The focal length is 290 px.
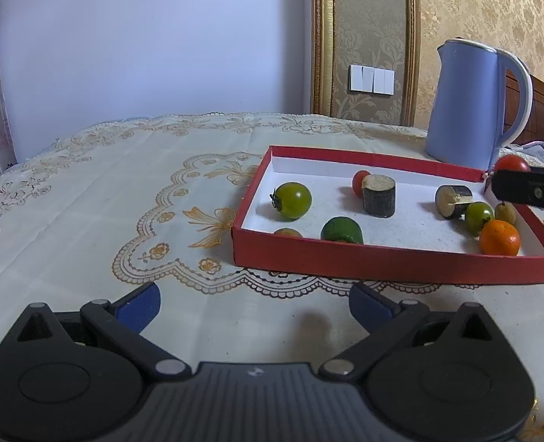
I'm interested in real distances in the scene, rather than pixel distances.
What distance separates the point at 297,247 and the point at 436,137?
1.339ft

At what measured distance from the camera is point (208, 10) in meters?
0.73

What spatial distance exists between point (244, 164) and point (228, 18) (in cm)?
70.1

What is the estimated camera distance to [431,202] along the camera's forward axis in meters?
0.30

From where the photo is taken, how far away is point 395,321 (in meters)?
0.08

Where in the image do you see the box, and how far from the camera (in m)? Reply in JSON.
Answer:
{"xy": [379, 266], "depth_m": 0.187}

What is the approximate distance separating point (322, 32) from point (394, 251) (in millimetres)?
817

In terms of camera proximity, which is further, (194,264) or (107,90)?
(107,90)

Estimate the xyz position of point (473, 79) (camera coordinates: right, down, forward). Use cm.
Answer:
(33.4, -22.6, 34.0)

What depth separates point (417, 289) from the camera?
0.19 m

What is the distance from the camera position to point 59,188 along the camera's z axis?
1.043 feet

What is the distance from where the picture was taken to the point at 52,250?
0.21 m

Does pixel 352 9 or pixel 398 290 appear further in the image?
pixel 352 9

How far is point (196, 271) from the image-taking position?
0.20 m

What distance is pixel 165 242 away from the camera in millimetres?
226

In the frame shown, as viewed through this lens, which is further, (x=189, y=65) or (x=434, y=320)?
(x=189, y=65)

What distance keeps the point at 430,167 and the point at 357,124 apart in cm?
33.4

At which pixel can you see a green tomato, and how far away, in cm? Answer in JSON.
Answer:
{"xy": [293, 200], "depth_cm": 24.7}

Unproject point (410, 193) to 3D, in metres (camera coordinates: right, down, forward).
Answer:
(0.165, -0.032, 0.313)

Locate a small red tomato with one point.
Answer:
(358, 181)
